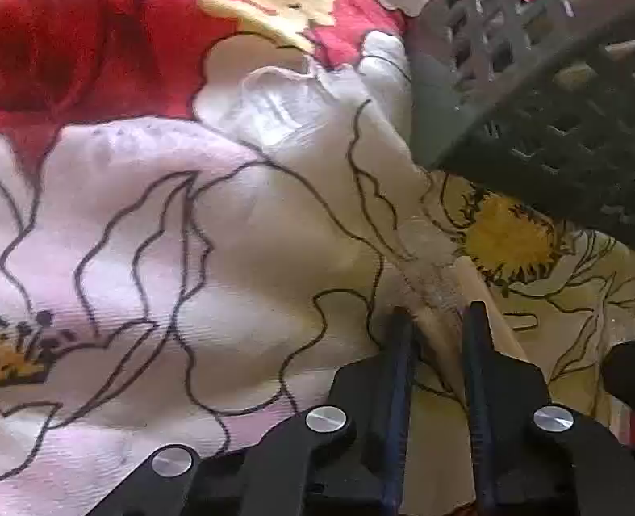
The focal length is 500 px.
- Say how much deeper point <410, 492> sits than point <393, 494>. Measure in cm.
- 3.1 centimetres
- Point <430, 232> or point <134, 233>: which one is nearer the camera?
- Point <134, 233>
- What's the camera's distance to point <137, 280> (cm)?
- 8.6 centimetres
